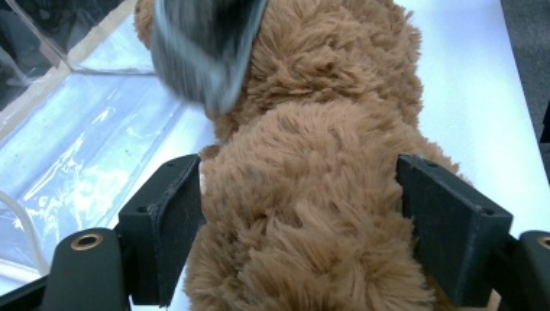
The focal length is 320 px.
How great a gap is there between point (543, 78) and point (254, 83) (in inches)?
55.41

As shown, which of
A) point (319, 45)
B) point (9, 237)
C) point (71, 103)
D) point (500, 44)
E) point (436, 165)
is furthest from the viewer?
point (71, 103)

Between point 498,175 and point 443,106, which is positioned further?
point 443,106

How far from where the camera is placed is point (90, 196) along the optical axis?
27.1 cm

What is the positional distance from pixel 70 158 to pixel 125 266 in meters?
0.298

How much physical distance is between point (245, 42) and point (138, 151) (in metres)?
0.199

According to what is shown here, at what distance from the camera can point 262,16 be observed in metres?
0.139

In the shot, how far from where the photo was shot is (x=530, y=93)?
43.74 inches

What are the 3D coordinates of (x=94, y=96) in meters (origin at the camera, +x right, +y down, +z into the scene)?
(-0.212, -0.070, 0.363)

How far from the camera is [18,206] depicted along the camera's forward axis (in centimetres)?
27.9

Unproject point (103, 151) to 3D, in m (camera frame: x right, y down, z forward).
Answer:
(-0.168, -0.004, 0.303)

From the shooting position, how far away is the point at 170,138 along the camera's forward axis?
298 millimetres

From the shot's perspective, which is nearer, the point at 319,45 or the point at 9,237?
the point at 319,45

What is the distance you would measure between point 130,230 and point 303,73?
0.302 ft

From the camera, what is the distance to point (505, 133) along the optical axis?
239 millimetres

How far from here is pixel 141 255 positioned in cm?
6.7

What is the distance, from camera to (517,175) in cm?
21.7
